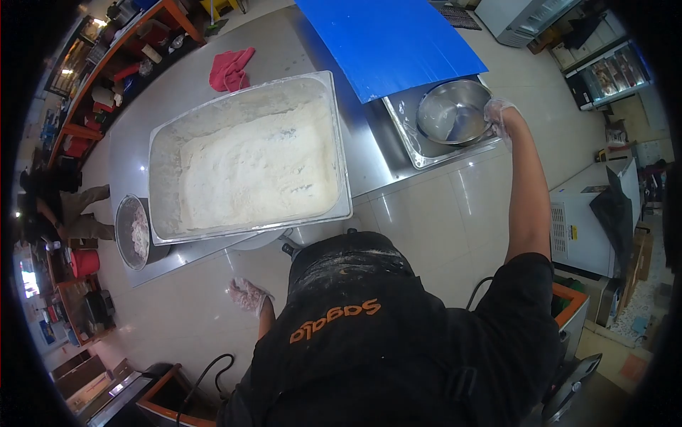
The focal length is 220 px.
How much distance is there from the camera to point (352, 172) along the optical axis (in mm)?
558

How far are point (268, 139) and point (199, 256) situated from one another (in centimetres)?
41.5

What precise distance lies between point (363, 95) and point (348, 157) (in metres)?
0.17

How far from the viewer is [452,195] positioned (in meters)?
1.46

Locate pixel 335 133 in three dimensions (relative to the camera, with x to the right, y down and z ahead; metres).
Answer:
(-0.023, -0.161, 0.406)

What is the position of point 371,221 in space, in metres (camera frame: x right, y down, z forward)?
(0.161, 0.033, 1.424)

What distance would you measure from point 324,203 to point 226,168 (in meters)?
0.29

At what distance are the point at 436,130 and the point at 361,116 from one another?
0.20 metres

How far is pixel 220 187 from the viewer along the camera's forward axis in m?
0.53

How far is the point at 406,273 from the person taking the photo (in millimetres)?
459

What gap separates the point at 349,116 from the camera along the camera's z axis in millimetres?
546

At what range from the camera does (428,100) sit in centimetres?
50.4

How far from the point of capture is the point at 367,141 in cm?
54.9

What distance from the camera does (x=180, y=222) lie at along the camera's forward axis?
524 millimetres

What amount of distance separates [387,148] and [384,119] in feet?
0.28

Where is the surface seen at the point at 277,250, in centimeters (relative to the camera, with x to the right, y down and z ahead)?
(-47.1, 22.9, 141.1)

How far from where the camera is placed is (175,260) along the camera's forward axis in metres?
0.55
